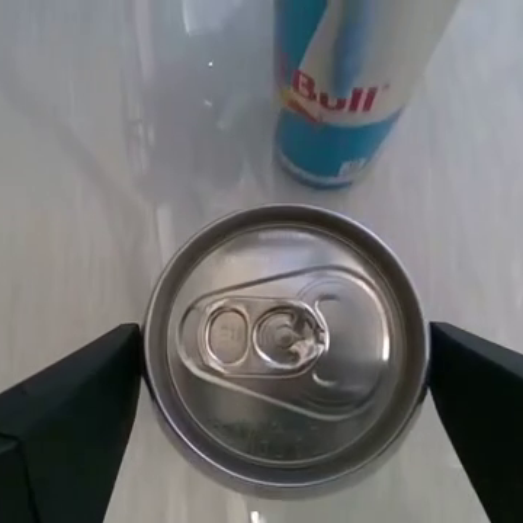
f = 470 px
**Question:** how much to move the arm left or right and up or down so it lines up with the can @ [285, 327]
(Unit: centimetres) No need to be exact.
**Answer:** left: 0, then up: 1

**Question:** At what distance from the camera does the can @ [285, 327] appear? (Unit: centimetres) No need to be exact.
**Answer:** 9

